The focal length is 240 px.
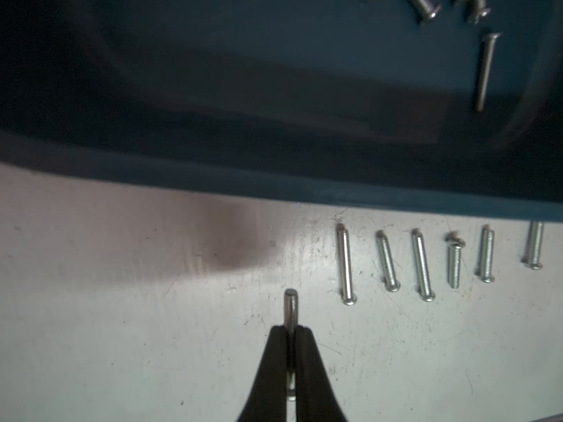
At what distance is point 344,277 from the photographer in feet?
0.45

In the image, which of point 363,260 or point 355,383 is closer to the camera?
point 363,260

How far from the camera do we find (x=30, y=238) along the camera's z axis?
108 millimetres

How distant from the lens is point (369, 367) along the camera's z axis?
162 mm

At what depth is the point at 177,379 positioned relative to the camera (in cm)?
14.1

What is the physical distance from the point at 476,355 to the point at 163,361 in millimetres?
221

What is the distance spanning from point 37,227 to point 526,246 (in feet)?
0.91

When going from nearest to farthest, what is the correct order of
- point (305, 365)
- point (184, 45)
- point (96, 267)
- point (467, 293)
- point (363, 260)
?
point (305, 365) < point (184, 45) < point (96, 267) < point (363, 260) < point (467, 293)

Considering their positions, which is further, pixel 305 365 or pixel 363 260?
pixel 363 260

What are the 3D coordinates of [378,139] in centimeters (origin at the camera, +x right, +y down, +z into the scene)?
(4.8, -3.3, 11.5)

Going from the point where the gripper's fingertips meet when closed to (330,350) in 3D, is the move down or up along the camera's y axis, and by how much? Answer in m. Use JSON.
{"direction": "down", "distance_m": 0.035}

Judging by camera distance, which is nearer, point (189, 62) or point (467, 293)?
point (189, 62)

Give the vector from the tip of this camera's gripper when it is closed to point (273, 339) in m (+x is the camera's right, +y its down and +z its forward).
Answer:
(-0.006, -0.006, -0.011)

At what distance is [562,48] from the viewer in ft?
0.37

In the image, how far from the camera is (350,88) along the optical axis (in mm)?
107

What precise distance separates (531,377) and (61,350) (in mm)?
341

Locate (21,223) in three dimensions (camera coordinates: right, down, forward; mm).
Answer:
(-112, 5, 106)

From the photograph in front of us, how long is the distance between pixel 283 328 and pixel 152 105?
0.321 feet

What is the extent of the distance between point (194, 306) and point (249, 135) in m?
0.09

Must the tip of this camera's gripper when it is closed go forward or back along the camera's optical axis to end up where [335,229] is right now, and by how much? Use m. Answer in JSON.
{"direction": "forward", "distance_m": 0.034}

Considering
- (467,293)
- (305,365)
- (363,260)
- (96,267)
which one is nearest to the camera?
(305,365)

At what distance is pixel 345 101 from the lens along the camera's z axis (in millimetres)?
109

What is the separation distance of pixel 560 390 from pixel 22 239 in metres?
0.41

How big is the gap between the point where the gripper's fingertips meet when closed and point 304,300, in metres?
0.04

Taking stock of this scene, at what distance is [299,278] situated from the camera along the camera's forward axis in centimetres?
13.4

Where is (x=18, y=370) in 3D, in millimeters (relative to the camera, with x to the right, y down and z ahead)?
(-132, 75, 124)

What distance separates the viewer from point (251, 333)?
14.0 centimetres
